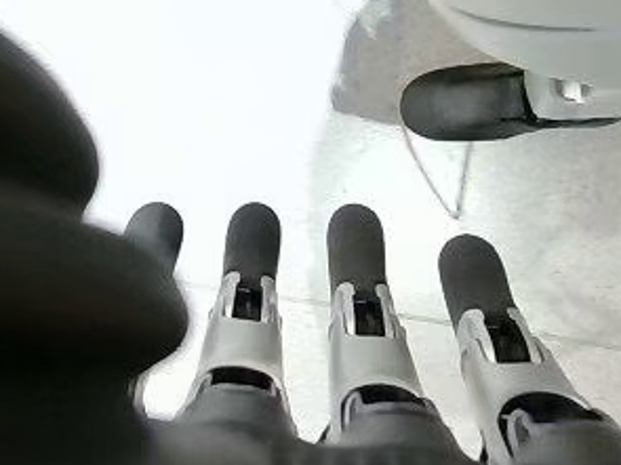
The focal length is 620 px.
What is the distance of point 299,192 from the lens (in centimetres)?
55.8

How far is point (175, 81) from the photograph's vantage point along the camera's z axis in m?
0.552

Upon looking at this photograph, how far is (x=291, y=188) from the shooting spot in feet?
1.832

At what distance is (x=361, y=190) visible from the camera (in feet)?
1.823

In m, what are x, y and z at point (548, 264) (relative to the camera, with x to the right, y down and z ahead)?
(0.188, 0.024, 0.523)

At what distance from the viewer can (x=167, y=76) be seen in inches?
21.71

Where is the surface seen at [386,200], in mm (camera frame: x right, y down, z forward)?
(66, -28, 555)

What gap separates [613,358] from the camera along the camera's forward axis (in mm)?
524

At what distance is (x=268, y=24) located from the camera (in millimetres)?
547

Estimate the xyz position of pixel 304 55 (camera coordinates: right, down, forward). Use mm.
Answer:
(-6, -156, 549)

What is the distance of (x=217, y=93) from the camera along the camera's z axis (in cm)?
55.3

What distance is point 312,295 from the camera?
56.6 cm
